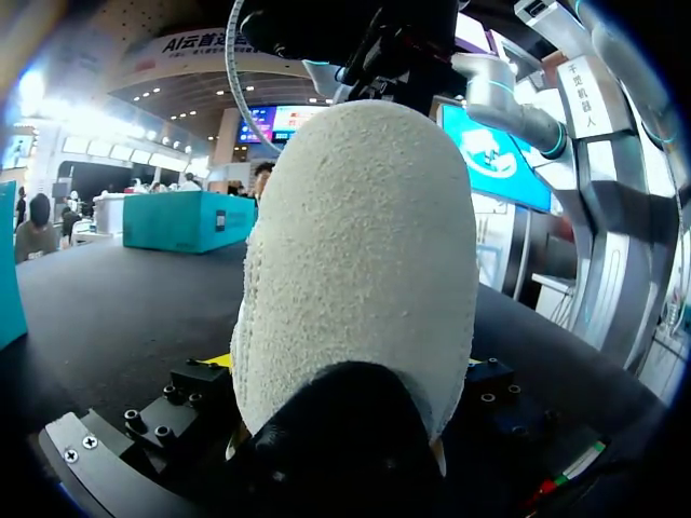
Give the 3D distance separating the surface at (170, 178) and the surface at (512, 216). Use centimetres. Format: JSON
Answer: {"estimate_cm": 703}
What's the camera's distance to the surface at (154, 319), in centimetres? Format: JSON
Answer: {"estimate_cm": 16}
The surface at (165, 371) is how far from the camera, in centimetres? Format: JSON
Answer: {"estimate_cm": 10}
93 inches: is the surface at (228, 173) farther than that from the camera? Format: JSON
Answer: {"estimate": true}
